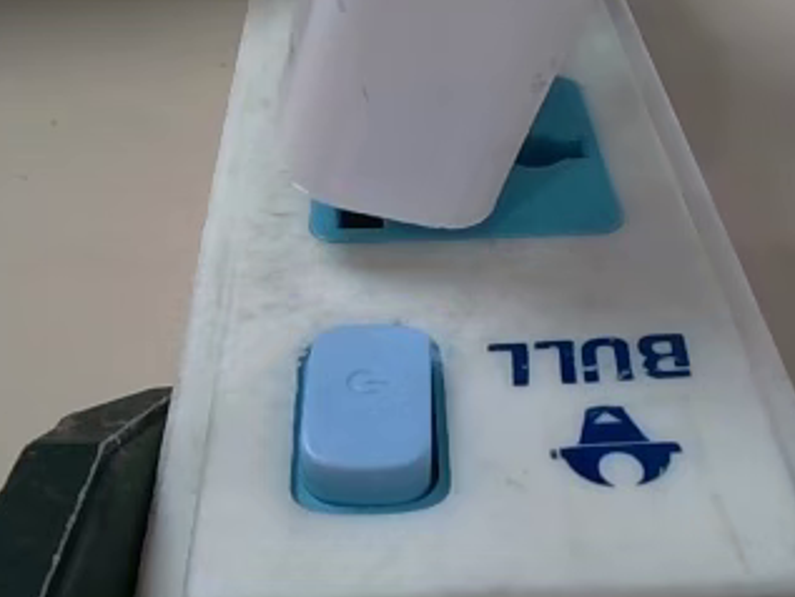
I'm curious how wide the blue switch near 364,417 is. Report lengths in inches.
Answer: Roughly 0.5 inches.
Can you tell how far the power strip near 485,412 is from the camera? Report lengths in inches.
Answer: Roughly 3.3 inches.
